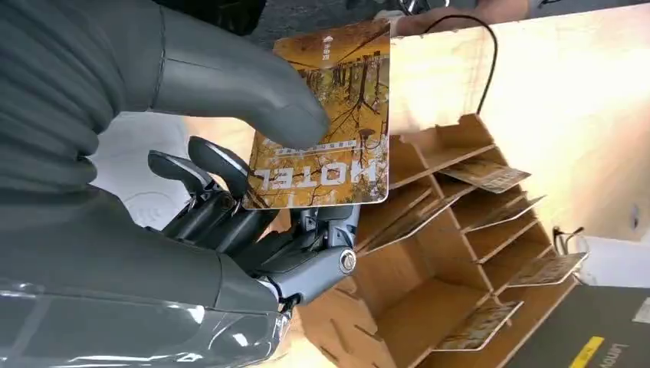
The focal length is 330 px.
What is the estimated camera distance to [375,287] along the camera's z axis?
288 millimetres

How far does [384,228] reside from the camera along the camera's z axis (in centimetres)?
24.6

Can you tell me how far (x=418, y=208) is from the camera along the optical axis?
26.4 centimetres

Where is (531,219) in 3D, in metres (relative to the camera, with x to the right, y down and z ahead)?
(0.189, 0.030, 0.301)

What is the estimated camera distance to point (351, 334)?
0.232 m

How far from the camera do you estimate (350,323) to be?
0.227 metres

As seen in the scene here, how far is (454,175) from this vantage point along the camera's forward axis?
0.312m

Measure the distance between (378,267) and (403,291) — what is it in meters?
0.035

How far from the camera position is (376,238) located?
0.241 m

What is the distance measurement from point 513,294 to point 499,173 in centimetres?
11.0

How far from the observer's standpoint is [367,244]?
0.773ft

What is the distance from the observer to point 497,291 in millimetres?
261

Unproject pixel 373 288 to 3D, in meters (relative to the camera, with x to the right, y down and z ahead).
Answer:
(0.042, 0.089, 0.288)

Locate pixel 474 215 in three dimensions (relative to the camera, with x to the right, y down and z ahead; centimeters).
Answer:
(13.2, 2.5, 29.1)
